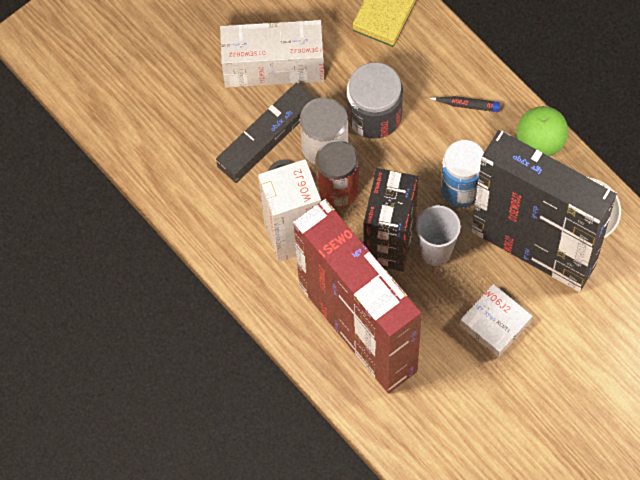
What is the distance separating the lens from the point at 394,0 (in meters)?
3.447

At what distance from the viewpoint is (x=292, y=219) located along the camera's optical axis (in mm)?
3174

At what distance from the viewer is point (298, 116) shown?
11.072ft

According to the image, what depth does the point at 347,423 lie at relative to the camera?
322.2 centimetres

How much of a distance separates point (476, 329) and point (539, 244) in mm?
162

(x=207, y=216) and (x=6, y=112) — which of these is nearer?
(x=207, y=216)

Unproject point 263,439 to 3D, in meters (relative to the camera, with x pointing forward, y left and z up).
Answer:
(4.161, 0.110, -0.390)

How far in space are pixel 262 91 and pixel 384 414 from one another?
573 millimetres

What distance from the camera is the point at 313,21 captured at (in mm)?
3366

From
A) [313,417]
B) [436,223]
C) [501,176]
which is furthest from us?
[313,417]

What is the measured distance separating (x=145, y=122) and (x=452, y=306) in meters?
0.577

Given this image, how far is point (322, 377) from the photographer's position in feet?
10.661

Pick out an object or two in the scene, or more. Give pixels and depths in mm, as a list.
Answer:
- marker [469, 103]: 3390 mm

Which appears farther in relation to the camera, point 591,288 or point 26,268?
point 26,268

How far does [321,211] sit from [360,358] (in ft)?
0.990

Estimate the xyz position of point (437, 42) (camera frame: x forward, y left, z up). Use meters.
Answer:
(3.448, -0.190, 0.320)

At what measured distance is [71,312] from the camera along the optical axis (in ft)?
13.990

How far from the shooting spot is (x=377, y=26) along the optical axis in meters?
3.431
